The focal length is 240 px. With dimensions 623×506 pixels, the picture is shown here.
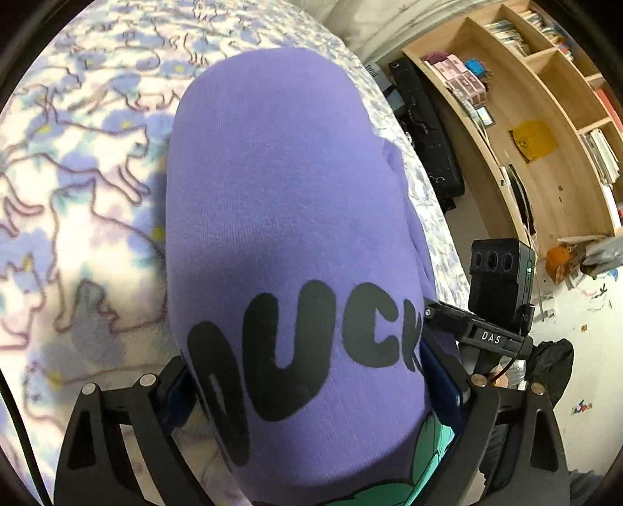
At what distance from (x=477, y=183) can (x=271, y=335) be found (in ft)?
3.893

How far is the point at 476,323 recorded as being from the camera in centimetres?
13.1

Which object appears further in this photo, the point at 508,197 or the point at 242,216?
the point at 508,197

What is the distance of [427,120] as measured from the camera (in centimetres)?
81.2

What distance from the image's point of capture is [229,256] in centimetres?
7.7

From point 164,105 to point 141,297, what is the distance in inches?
7.01

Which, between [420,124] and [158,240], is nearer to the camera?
[158,240]

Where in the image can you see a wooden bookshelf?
(545, 116)

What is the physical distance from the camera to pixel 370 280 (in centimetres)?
7.7

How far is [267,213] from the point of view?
7.8 centimetres

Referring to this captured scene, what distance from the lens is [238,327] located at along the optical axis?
72 mm

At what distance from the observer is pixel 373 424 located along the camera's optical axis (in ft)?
0.200

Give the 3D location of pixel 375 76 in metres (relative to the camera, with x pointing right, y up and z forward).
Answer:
(0.349, 0.998, 0.954)

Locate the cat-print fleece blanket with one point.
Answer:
(78,187)

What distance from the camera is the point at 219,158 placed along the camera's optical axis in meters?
0.086

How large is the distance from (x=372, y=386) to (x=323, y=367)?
0.056 feet

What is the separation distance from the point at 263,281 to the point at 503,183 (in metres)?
0.984

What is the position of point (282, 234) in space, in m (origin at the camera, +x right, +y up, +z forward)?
(-0.009, 0.010, 0.076)

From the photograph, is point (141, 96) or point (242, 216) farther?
point (141, 96)

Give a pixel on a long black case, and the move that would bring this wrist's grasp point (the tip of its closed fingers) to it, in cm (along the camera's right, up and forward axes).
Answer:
(428, 155), offset (50.8, 49.8, 73.1)
